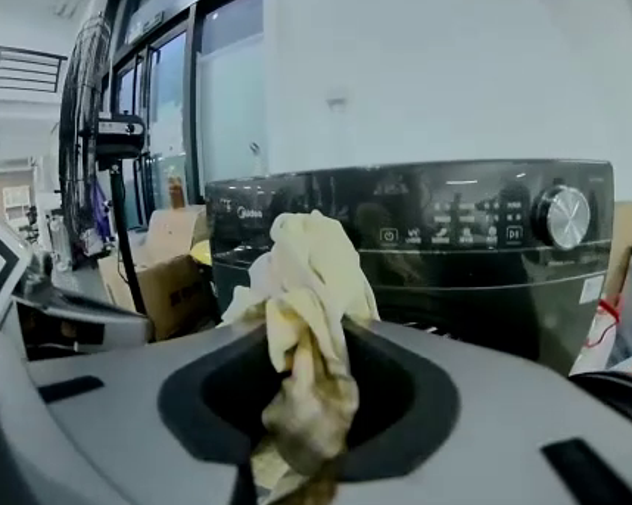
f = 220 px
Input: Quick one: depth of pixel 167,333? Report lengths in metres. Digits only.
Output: 1.043
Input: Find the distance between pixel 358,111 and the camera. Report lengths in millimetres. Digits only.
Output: 823
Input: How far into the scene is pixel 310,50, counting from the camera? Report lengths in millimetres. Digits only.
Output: 785
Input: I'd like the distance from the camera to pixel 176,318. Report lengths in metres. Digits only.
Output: 1.097
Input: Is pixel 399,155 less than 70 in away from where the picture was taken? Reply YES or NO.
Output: YES
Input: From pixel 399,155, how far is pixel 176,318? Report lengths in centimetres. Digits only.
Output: 137.2
